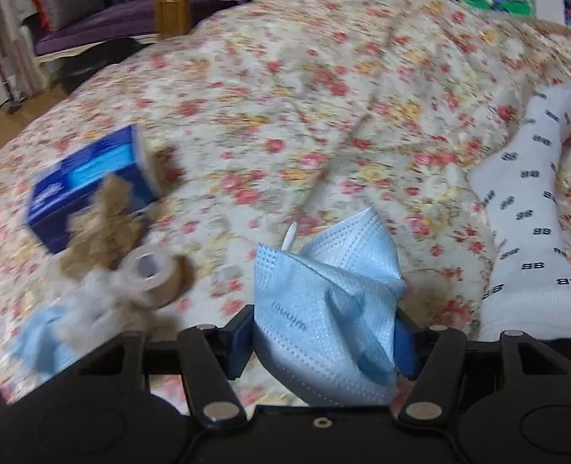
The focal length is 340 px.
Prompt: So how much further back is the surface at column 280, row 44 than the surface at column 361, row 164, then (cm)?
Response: Approx. 13 centimetres

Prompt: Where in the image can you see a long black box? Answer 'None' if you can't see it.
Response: None

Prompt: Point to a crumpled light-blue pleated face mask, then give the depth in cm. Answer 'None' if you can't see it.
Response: column 325, row 302, 11 centimetres

